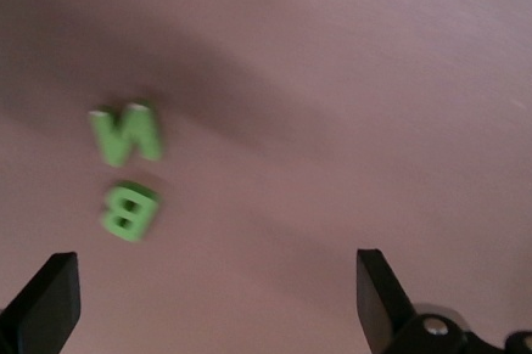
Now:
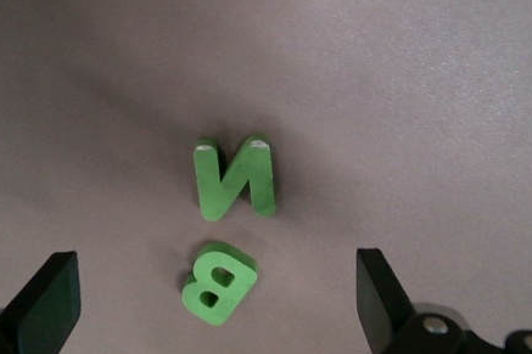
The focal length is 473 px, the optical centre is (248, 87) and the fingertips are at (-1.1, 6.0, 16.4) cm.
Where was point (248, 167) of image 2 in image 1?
[134, 125]
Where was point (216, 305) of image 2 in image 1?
[129, 227]
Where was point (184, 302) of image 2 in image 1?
[103, 224]
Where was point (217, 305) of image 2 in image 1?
[130, 227]
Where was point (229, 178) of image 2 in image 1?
[124, 135]
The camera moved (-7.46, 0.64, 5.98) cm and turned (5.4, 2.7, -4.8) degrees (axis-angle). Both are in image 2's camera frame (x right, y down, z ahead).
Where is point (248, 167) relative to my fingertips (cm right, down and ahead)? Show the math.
Match in image 1: (134, 125)
Lens distortion: small
With the camera's turn undone = (134, 125) rotated by (-5.4, -2.7, 4.8) degrees = (104, 160)
Parallax in x = 104 − 248 = -144 px
Pixels from centre = 104 − 248 = -144 px
Depth = (focal length × move right − pixels from centre × move ahead) / parallax = (473 × (-7.46) − (-144) × 5.98) / (-144) = (-3528.58 − (-861.12)) / (-144) = -2667.46 / (-144) = 18.5 cm
Right of the camera = (x − centre x) × depth / focal length = (248 − 248) × 18.5 / 473 = 0.0 cm
Down from the camera = (y − centre y) × depth / focal length = (167 − 87) × 18.5 / 473 = 3.1 cm
Offset = (right, down, depth) − fingertips = (0.0, 3.1, 18.5) − (-1.1, 6.0, 16.4) = (1.1, -2.9, 2.1) cm
Would the fingertips close on that exact spot? no
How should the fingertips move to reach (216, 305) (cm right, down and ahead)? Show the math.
Match in image 1: (129, 227)
Lens distortion: small
With the camera's turn undone = (129, 227) rotated by (-5.4, -2.7, 4.8) degrees = (87, 267)
Parallax in x = 87 − 216 = -129 px
Pixels from centre = 87 − 248 = -161 px
Depth = (focal length × move right − pixels from centre × move ahead) / parallax = (473 × (-7.46) − (-161) × 5.98) / (-129) = (-3528.58 − (-962.78)) / (-129) = -2565.8 / (-129) = 19.9 cm
Right of the camera = (x − centre x) × depth / focal length = (216 − 248) × 19.9 / 473 = -1.3 cm
Down from the camera = (y − centre y) × depth / focal length = (305 − 87) × 19.9 / 473 = 9.2 cm
Offset = (right, down, depth) − fingertips = (-1.3, 9.2, 19.9) − (-1.1, 6.0, 16.4) = (-0.2, 3.2, 3.5) cm
Would the fingertips close on that exact spot? no
